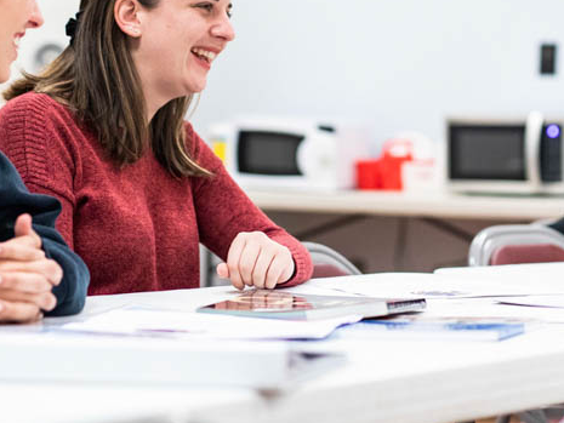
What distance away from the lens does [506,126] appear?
182 inches

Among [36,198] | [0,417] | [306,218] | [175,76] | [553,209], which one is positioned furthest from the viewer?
[306,218]

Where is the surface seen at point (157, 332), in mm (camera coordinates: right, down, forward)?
(-111, 107, 1231)

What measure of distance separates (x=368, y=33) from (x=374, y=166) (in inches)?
25.7

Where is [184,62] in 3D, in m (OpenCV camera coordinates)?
(-0.15, -0.22, 2.05)

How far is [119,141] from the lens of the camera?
1983mm

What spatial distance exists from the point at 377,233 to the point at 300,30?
2.91ft

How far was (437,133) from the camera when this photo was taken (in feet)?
17.2

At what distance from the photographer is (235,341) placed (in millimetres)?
1171

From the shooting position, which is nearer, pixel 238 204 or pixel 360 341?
pixel 360 341

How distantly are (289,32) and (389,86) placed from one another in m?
0.50

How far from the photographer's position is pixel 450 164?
186 inches

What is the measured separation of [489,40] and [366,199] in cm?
91

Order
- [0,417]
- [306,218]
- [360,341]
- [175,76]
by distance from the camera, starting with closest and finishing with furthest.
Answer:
[0,417], [360,341], [175,76], [306,218]

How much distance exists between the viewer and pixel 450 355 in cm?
118

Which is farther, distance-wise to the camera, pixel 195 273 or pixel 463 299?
pixel 195 273

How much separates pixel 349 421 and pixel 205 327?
0.29 metres

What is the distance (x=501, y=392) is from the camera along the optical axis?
1167mm

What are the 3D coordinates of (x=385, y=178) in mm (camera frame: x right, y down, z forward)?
(383, -121, 5038)

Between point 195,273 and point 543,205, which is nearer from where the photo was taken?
point 195,273

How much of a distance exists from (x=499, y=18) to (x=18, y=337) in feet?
14.0

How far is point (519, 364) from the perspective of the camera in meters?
1.18

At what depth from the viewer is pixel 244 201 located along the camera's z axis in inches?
85.1
